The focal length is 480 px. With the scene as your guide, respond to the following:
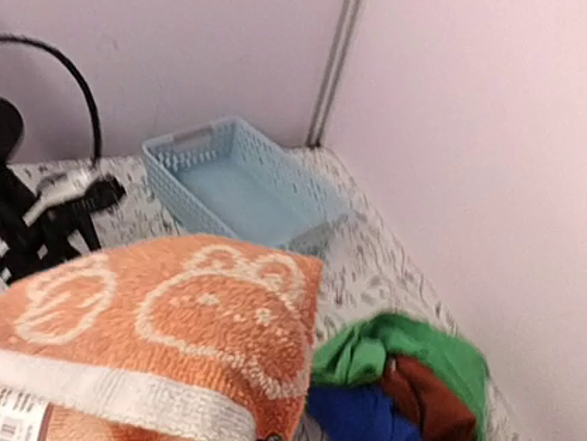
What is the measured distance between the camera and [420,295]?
742mm

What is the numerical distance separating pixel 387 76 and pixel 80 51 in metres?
0.540

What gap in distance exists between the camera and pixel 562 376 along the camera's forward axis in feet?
1.735

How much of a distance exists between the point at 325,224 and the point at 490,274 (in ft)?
0.827

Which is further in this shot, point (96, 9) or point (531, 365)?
point (96, 9)

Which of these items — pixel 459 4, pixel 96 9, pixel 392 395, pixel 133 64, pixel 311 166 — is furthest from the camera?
pixel 311 166

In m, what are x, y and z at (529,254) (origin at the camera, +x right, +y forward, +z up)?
(0.310, 0.577, -0.045)

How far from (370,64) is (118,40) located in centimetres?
45.8

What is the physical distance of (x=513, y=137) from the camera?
58.5cm

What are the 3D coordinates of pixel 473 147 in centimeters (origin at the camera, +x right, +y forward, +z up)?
(26.1, 65.5, 10.3)

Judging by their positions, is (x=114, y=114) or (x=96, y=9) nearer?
(x=96, y=9)

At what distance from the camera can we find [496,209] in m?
0.627

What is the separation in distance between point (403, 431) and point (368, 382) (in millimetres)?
69

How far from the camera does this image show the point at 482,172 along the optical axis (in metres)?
0.645

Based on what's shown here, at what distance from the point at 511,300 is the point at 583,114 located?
0.264m

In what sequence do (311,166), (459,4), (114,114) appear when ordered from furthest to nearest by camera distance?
(311,166)
(114,114)
(459,4)

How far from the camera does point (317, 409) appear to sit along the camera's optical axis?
50.9 cm

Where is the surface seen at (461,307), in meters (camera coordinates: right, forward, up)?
(0.258, 0.701, -0.133)

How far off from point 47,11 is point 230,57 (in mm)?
348

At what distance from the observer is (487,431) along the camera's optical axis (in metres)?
0.569

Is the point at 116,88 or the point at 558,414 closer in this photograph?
the point at 558,414

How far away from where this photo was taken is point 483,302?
658 millimetres

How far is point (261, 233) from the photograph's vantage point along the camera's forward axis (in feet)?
2.520
